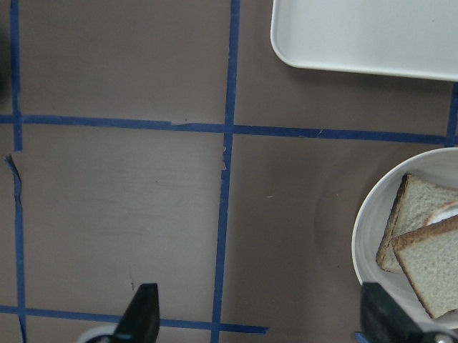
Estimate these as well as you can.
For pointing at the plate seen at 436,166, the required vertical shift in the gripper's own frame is up.
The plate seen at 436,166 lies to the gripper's right.
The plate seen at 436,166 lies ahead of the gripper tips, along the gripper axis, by 174 millimetres.
